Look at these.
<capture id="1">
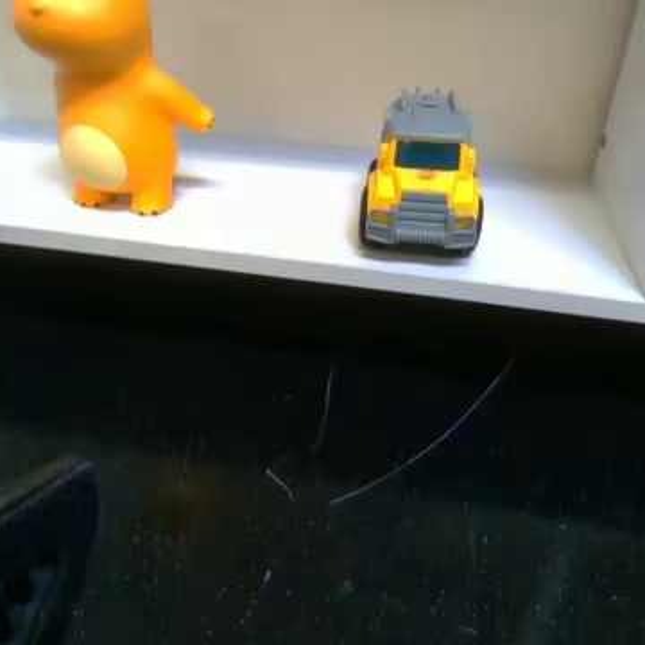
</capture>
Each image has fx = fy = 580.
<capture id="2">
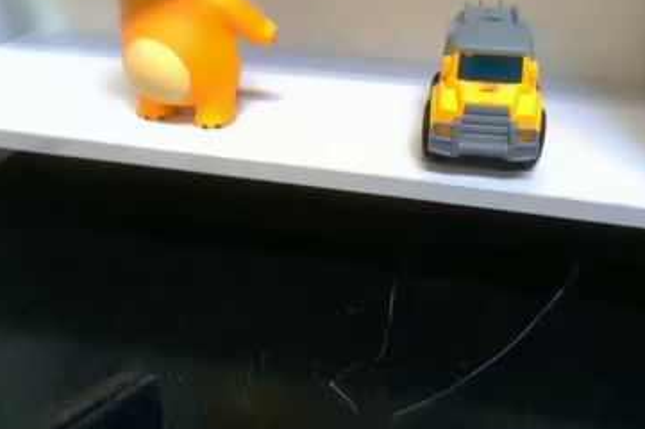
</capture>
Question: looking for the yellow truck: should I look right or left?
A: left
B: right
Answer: B: right

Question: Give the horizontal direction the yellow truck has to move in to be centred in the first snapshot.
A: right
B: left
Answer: B: left

